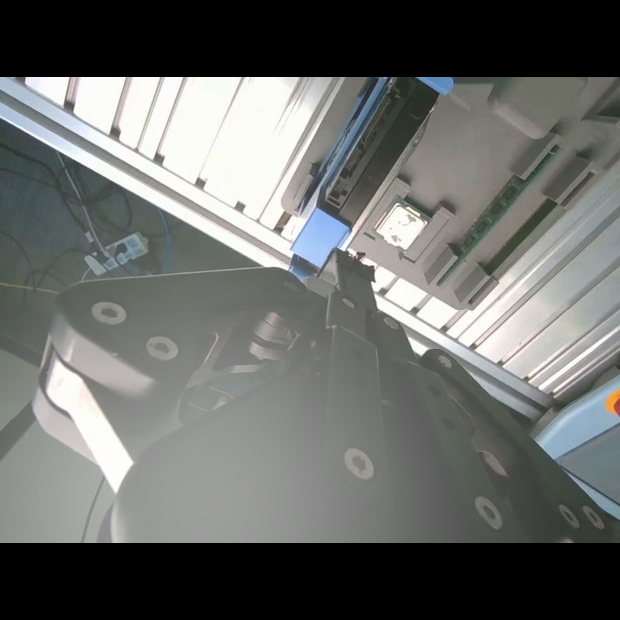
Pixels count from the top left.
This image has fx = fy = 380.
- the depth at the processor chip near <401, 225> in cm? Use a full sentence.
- The distance between the camera and the processor chip near <401, 225> comes out to 32.1 cm.
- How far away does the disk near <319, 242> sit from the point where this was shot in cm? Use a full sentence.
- In camera coordinates, the disk near <319, 242> has a depth of 18.9 cm.
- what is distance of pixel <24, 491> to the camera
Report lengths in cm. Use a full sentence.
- The camera sees pixel <24, 491> at a depth of 125.8 cm.
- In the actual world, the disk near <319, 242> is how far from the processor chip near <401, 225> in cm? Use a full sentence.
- The Euclidean distance from the disk near <319, 242> to the processor chip near <401, 225> measures 15.5 cm.
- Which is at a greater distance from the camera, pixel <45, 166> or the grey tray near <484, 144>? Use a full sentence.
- Of pixel <45, 166> and the grey tray near <484, 144>, the one sitting further away is pixel <45, 166>.
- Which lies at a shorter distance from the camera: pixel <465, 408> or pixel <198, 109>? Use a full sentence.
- Between pixel <465, 408> and pixel <198, 109>, the one closer to the camera is pixel <465, 408>.
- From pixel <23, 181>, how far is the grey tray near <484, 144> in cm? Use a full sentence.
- The distance of pixel <23, 181> from the grey tray near <484, 144> is about 131.7 cm.
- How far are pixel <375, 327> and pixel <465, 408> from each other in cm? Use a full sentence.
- The straight-line distance between pixel <375, 327> and pixel <465, 408> is 3.5 cm.
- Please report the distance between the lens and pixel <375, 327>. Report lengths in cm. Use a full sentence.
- Looking through the camera, pixel <375, 327> is about 12.4 cm away.
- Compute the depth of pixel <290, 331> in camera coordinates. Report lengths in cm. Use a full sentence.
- In camera coordinates, pixel <290, 331> has a depth of 11.8 cm.
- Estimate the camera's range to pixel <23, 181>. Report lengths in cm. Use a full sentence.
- The distance between the camera and pixel <23, 181> comes out to 113.0 cm.
